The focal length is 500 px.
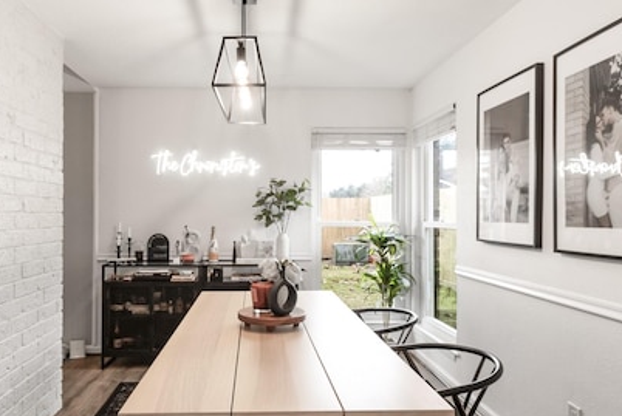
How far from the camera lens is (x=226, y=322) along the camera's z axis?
2.32 metres

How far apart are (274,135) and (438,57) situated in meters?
1.66

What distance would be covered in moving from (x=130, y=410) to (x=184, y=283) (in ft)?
10.3

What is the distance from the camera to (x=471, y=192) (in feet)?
11.9

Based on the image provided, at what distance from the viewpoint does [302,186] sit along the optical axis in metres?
4.79

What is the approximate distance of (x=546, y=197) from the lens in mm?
2654

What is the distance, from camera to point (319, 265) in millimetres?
4922

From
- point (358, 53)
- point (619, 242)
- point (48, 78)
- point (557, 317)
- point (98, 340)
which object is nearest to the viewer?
point (619, 242)

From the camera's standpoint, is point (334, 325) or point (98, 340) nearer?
point (334, 325)

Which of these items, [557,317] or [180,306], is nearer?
[557,317]

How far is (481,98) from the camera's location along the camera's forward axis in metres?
3.39

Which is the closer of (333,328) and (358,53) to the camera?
(333,328)

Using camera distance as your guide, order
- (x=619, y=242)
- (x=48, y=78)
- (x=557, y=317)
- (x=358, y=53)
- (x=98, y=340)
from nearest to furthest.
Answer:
(x=619, y=242)
(x=557, y=317)
(x=48, y=78)
(x=358, y=53)
(x=98, y=340)

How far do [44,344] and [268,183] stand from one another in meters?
2.51

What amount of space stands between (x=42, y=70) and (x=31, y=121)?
38 cm

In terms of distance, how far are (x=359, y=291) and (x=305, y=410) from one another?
3772 mm

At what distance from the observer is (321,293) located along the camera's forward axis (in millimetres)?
3370

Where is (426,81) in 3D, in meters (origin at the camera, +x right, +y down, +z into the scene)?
(1.00, -1.10, 4.53)

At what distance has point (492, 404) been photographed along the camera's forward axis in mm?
3155

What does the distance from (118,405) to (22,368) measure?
2.72ft

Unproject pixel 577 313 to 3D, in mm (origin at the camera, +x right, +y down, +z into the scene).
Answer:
(1217, 487, 2368)

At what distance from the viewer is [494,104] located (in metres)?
3.21

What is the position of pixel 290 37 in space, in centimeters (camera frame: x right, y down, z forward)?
(-15, -115, 345)
